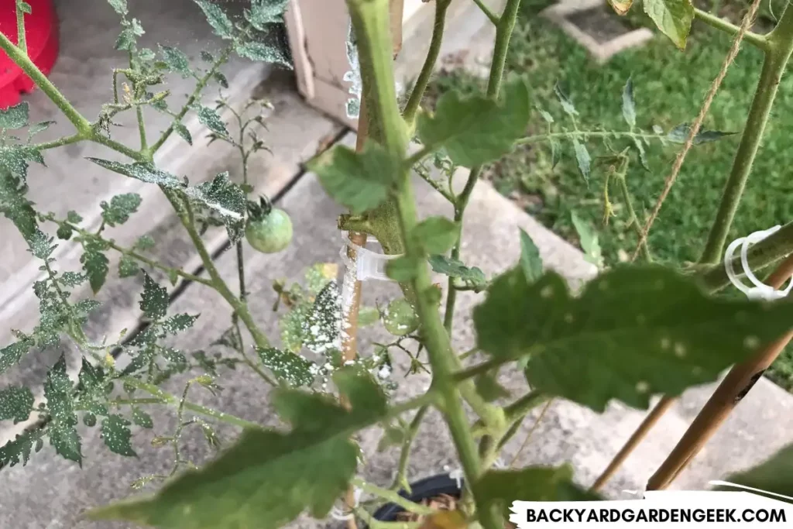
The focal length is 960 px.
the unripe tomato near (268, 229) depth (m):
0.737
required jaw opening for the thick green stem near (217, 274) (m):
0.007
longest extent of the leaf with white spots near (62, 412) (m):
0.053
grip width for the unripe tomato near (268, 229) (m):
0.037
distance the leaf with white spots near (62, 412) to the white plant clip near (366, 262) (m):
0.184
